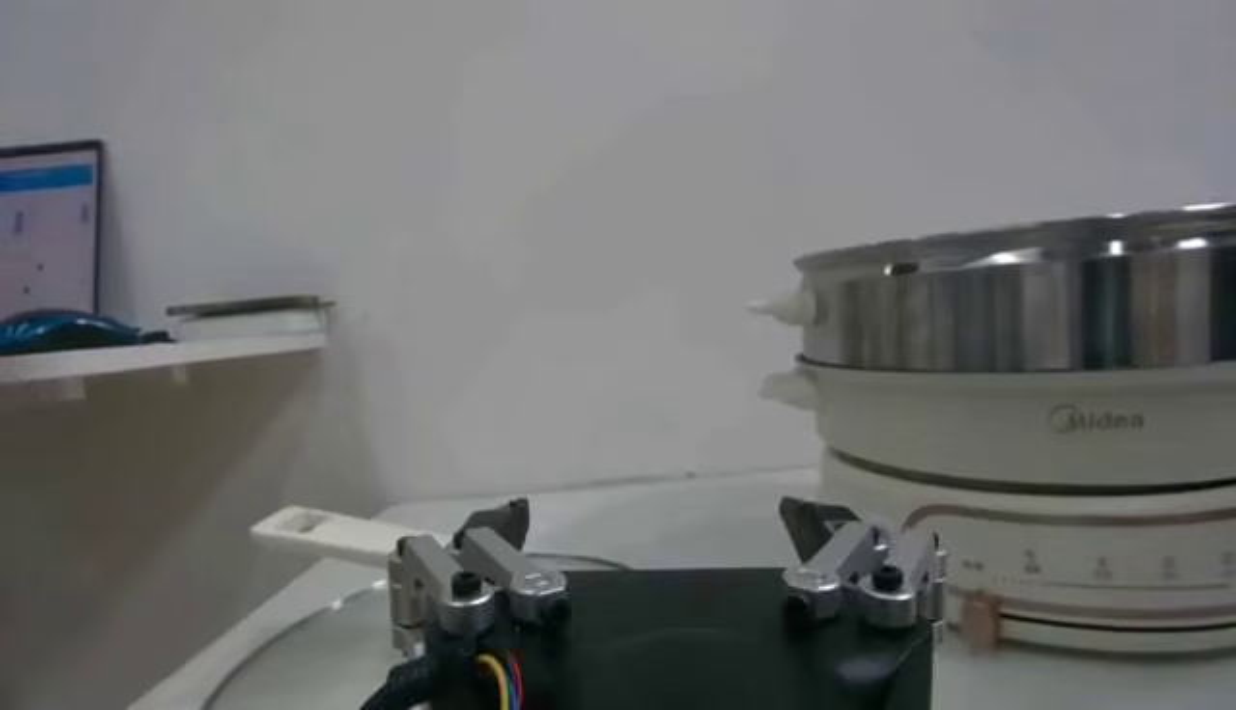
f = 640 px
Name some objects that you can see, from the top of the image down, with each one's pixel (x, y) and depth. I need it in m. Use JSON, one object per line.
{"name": "blue computer mouse", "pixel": [47, 328], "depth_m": 0.510}
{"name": "white electric cooker", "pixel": [1055, 402], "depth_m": 0.307}

